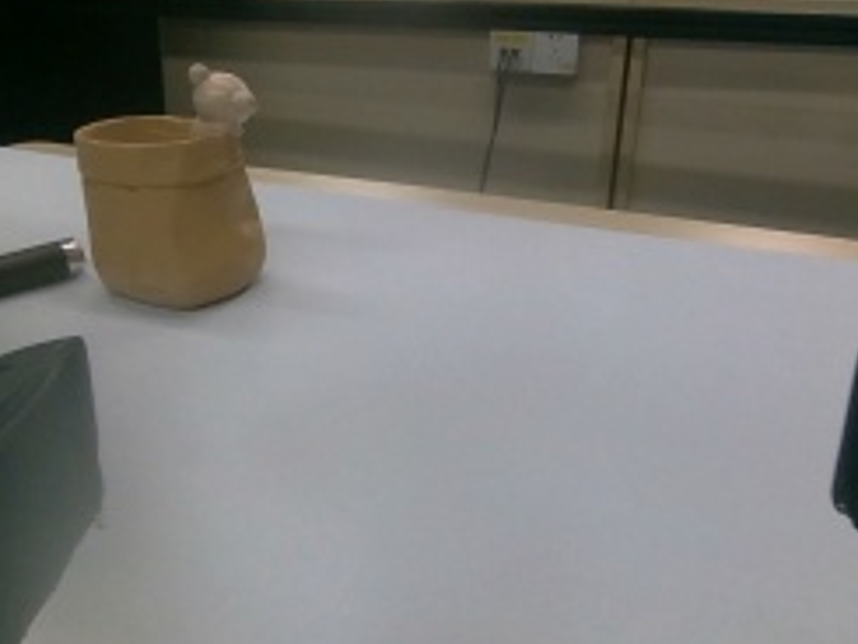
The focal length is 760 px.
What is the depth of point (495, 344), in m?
0.33
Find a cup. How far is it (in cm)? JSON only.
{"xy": [169, 201], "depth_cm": 33.6}
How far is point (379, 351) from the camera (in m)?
0.32
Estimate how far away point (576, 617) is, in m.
0.19
